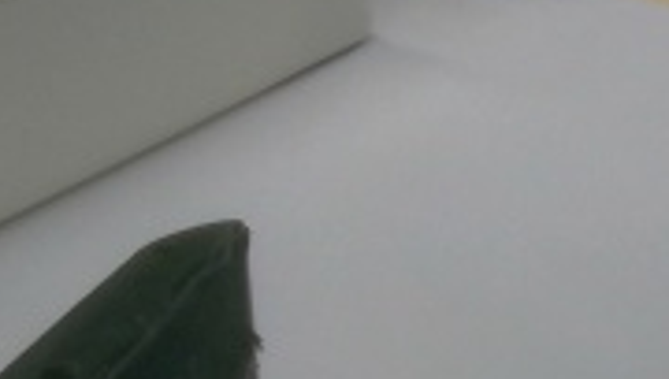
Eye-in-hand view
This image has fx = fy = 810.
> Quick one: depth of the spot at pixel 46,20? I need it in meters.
About 0.343 m.
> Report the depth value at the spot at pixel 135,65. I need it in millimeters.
About 372 mm.
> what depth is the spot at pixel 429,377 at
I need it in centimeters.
About 25.1 cm.
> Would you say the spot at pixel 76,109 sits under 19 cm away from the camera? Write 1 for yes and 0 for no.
0
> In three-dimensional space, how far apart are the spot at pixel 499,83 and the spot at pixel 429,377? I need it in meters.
About 0.188 m.
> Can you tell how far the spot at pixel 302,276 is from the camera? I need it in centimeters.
About 30.2 cm.
